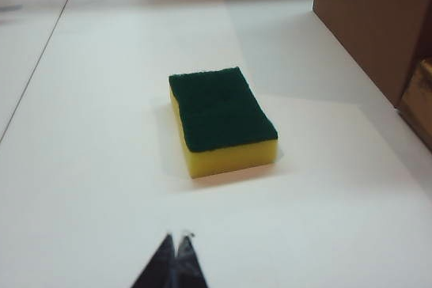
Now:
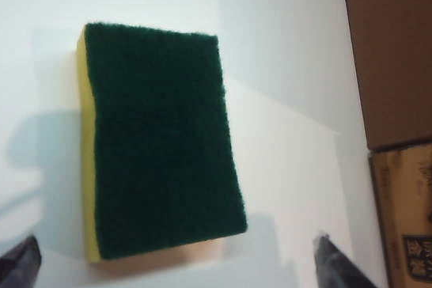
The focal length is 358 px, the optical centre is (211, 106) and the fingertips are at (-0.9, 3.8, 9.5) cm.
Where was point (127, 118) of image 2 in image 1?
[194, 103]
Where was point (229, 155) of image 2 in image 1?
[257, 107]
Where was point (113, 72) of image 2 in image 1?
[184, 89]
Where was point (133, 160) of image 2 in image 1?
[200, 116]
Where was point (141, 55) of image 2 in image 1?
[197, 81]
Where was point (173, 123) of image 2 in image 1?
[220, 101]
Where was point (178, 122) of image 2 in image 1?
[223, 101]
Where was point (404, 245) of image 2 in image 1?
out of view
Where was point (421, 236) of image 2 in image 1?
out of view
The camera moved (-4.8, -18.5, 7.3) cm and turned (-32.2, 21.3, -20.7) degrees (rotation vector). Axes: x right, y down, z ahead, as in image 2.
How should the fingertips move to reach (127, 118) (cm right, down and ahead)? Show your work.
Same point in image 1: (194, 103)
Lens distortion: small
Corrected for the turn = (194, 103) rotated by (32.2, -21.3, 20.7) degrees = (80, -172)
Disparity in y = -172 - 118 = -290 px
Pixels from centre = -172 - 106 = -278 px
Depth = (focal length · move down - pixels from centre · move ahead) / disparity = (358 · (-18.5) - (-278) · 7.3) / (-290) = (-6623 - (-2029.4)) / (-290) = -4593.6 / (-290) = 15.8 cm
Right of the camera = (x - centre x) · depth / focal length = (127 - 211) · 15.8 / 358 = -3.7 cm
Down from the camera = (y - centre y) · depth / focal length = (118 - 106) · 15.8 / 358 = 0.5 cm
Offset = (right, down, depth) - fingertips = (-3.7, 0.5, 15.8) - (-0.9, 3.8, 9.5) = (-2.8, -3.3, 6.3) cm
Between the fingers? no
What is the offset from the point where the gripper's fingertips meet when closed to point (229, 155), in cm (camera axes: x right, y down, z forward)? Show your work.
Same point in image 1: (257, 107)
Lens distortion: small
Corrected for the turn = (257, 107) rotated by (32.2, -21.3, 20.7) degrees = (156, -125)
Disparity in y = -125 - 155 = -280 px
Pixels from centre = -125 - 106 = -231 px
Depth = (focal length · move down - pixels from centre · move ahead) / disparity = (358 · (-18.5) - (-231) · 7.3) / (-280) = (-6623 - (-1686.3)) / (-280) = -4936.7 / (-280) = 17.6 cm
Right of the camera = (x - centre x) · depth / focal length = (229 - 211) · 17.6 / 358 = 0.9 cm
Down from the camera = (y - centre y) · depth / focal length = (155 - 106) · 17.6 / 358 = 2.4 cm
Offset = (right, down, depth) - fingertips = (0.9, 2.4, 17.6) - (-0.9, 3.8, 9.5) = (1.8, -1.4, 8.1) cm
Between the fingers? no
